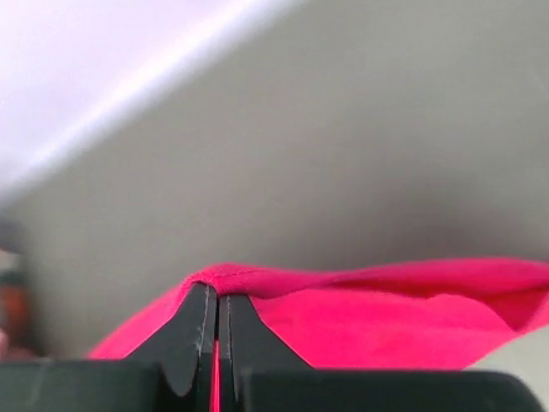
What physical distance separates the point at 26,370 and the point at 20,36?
557 millimetres

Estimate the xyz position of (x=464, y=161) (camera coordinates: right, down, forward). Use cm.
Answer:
(15.6, -3.6, 41.8)

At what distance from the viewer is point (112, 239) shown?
63.0 cm

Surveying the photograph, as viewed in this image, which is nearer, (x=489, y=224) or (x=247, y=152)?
(x=489, y=224)

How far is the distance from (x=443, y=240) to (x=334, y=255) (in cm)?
9.9

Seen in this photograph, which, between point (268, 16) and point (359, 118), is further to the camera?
point (268, 16)

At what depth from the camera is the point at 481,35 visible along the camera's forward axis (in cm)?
42.0

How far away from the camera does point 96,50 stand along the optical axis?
1.806ft

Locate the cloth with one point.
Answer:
(389, 309)

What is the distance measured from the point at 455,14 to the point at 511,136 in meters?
0.116

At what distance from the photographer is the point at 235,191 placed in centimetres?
53.3

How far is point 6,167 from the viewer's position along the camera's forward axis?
737mm

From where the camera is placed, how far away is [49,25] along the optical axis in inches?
19.34

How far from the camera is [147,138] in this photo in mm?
610

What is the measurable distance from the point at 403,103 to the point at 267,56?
0.528 ft

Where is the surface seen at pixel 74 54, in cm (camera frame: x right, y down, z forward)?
(-22.9, -17.4, 54.3)

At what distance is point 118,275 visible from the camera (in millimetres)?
617
